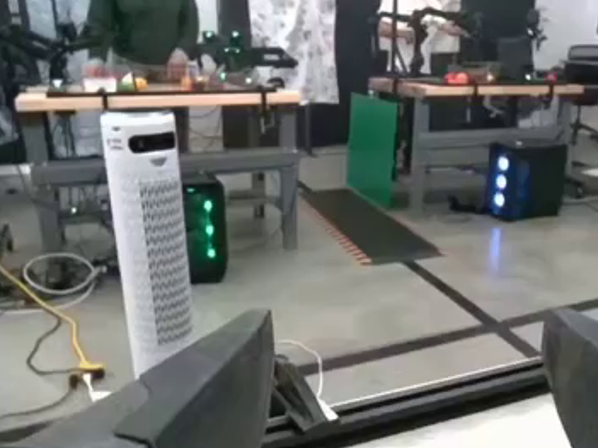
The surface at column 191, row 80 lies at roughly 7.8 feet from the camera.
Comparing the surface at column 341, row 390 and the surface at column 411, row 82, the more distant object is the surface at column 411, row 82.
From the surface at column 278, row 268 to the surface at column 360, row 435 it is 7.8 feet.
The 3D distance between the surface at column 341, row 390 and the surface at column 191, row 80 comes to 4.6 feet.
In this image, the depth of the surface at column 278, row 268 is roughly 9.0 feet.
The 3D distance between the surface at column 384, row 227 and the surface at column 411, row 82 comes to 2.7 feet.
